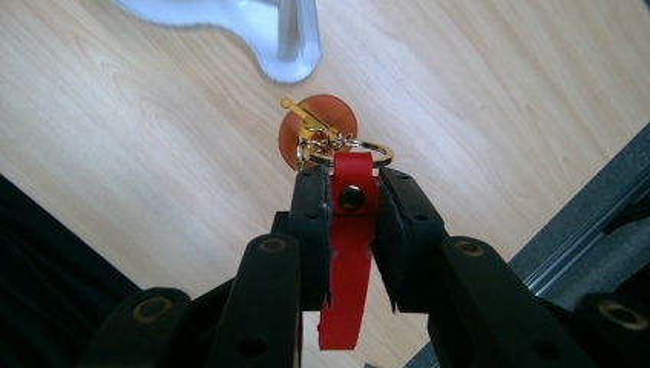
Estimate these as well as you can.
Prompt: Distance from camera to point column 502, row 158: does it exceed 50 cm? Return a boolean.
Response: False

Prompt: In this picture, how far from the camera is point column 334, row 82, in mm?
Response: 335 mm.

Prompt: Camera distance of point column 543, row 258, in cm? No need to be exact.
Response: 116 cm.

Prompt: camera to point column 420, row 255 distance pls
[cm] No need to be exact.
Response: 8 cm.

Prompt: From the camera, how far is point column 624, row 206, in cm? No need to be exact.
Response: 115 cm.

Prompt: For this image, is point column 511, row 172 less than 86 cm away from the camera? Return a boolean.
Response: True

